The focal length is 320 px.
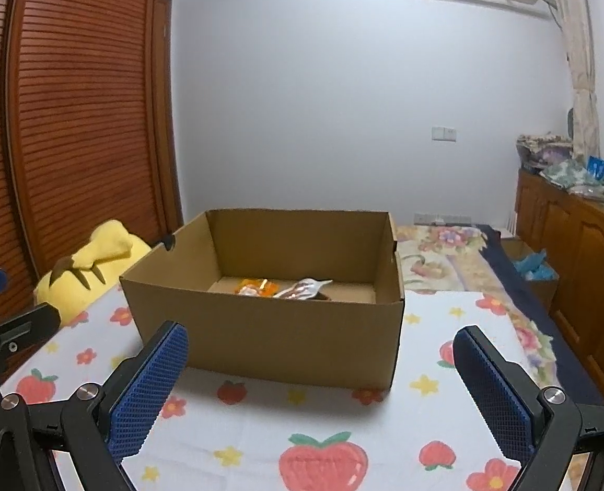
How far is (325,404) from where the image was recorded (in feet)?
1.017

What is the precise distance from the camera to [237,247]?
54.2cm

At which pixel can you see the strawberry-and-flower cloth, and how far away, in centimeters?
[324,465], 24.2 centimeters

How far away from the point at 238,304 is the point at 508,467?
0.305m

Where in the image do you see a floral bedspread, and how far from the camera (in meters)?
[444, 251], 1.263 meters

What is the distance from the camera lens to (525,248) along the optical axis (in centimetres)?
170.4

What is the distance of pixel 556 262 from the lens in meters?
1.369

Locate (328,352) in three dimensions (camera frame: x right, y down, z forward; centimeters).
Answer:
(2.5, 10.4, 30.2)

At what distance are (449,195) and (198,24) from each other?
222.5cm

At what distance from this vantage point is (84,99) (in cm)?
83.3

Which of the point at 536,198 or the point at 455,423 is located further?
the point at 536,198

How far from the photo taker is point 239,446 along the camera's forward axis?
0.263 metres

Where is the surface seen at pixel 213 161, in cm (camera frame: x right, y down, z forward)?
(-66.7, -62.1, 229.9)

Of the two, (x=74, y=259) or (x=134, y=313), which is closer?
(x=134, y=313)

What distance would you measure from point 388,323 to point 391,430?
11.3 cm

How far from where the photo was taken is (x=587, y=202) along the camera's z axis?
107.9 cm

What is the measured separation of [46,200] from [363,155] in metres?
1.844

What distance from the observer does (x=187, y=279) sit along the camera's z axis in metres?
0.464

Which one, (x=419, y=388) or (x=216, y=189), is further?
(x=216, y=189)
